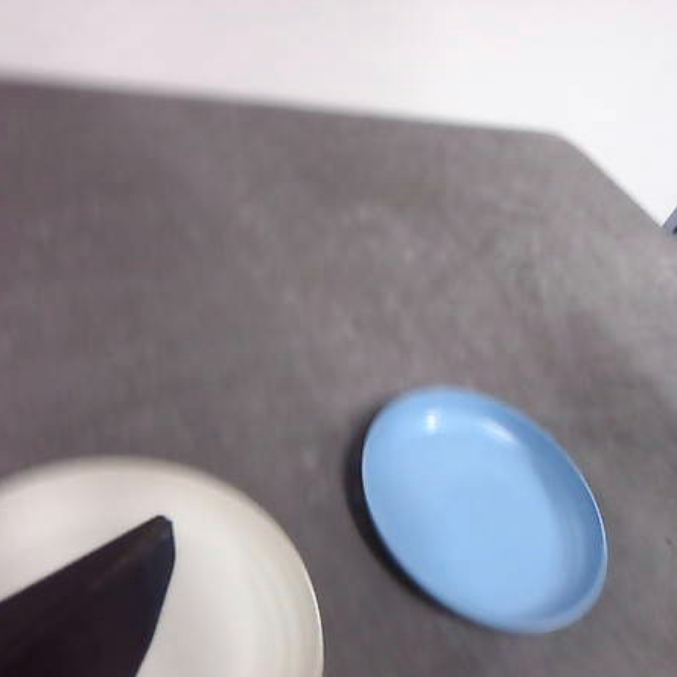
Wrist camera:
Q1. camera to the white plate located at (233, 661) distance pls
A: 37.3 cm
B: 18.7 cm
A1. A

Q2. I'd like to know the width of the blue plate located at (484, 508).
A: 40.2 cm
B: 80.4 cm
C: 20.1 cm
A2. C

